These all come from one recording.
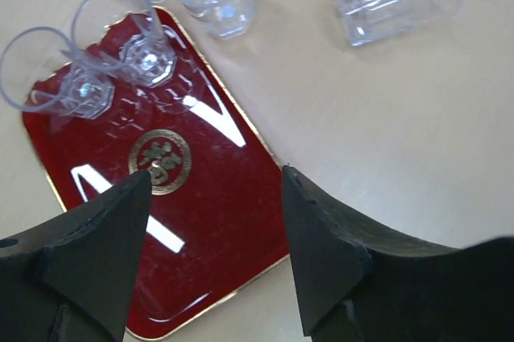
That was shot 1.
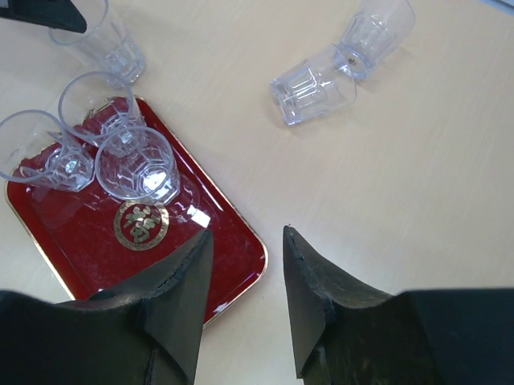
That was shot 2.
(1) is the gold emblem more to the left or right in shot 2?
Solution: Left
